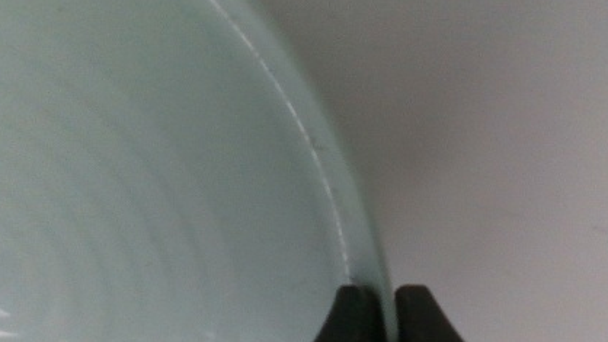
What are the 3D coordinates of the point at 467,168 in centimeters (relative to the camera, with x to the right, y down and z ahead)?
(3.5, -0.1, 13.7)

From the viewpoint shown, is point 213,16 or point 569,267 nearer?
point 213,16

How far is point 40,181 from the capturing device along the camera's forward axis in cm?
13.5

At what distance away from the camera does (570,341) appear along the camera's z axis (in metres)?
0.15

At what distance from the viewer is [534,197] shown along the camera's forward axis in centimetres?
13.8

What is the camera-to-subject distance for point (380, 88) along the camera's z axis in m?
0.13

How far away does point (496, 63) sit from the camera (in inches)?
5.05

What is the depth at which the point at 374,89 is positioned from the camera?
0.13m

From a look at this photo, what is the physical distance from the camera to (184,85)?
12.4 centimetres

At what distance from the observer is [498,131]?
0.13 m

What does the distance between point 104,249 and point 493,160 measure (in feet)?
0.27

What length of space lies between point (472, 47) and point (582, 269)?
0.06 m

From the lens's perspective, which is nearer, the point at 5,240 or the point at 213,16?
the point at 213,16

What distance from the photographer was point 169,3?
120 mm

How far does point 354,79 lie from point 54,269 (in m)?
0.07

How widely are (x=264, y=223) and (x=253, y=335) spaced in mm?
26

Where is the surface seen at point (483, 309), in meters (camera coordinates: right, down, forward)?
(0.041, 0.032, 0.149)

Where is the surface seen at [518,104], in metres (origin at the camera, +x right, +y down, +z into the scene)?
(0.043, -0.014, 0.131)
